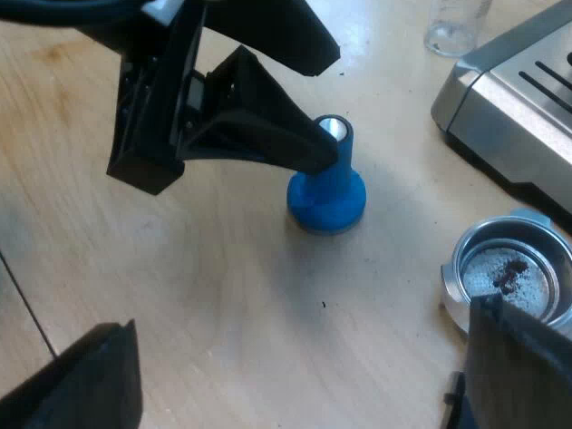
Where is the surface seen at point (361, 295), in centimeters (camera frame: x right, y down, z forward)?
(4.4, 4.7, 32.3)

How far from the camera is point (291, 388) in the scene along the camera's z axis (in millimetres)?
294

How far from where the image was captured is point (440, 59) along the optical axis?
43.4 cm

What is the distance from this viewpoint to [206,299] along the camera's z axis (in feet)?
1.059

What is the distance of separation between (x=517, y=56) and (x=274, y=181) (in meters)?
0.172

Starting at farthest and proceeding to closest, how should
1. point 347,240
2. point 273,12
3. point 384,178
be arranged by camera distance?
point 384,178
point 347,240
point 273,12

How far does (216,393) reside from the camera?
0.293 m

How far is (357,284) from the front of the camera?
32.7cm

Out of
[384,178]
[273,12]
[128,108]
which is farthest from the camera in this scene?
[384,178]

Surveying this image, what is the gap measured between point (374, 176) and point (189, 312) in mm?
151

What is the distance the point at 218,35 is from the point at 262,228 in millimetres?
187

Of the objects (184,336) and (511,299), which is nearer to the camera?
(511,299)

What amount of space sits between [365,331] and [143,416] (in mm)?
127

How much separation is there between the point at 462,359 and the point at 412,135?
0.532ft

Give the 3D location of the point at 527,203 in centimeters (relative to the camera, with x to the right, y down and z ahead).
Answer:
(15.5, -0.7, 35.7)

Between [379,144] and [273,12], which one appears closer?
[273,12]

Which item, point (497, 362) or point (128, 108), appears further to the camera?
point (128, 108)

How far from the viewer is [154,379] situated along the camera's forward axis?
0.977ft

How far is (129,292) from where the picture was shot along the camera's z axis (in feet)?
1.071

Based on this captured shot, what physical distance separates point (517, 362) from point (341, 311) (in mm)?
233

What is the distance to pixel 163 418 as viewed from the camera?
28.7cm

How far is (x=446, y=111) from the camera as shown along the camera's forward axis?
1.189ft

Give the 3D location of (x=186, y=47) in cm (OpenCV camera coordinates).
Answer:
(-3.5, -5.9, 19.9)
